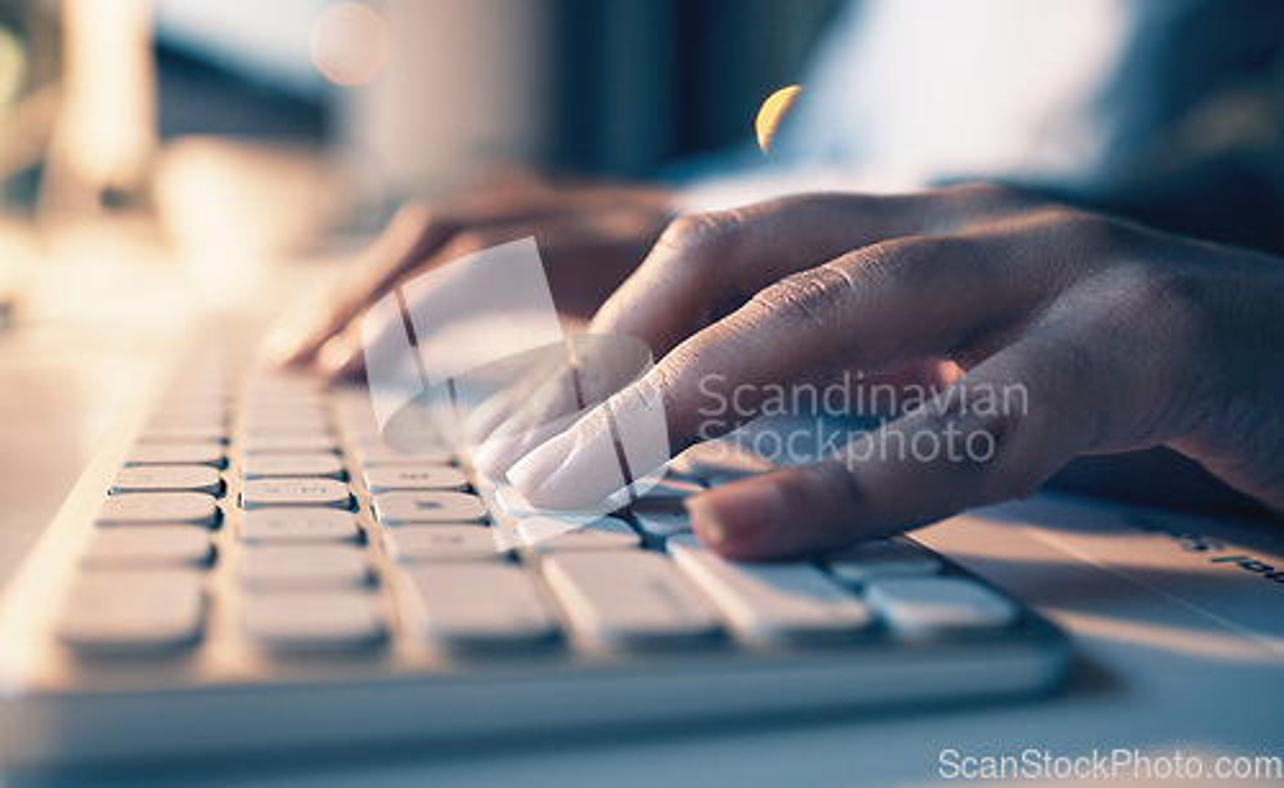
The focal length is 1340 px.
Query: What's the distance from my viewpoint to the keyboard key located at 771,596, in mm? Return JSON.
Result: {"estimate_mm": 147}
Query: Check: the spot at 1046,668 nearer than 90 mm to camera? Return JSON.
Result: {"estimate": false}
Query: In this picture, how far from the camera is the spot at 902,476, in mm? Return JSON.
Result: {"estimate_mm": 168}
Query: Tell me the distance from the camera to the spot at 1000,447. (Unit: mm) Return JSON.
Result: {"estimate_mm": 172}
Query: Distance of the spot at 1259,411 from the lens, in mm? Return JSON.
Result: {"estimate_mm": 192}
